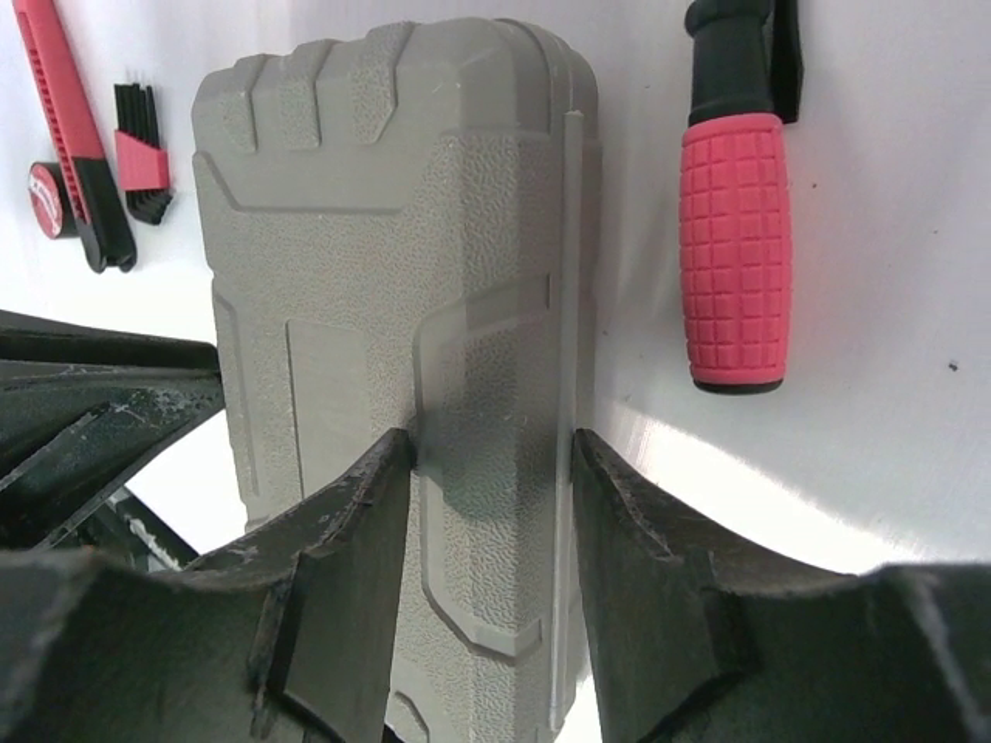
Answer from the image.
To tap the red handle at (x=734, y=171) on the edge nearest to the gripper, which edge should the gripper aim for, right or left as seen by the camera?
Left.
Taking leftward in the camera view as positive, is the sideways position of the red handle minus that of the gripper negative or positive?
Negative.
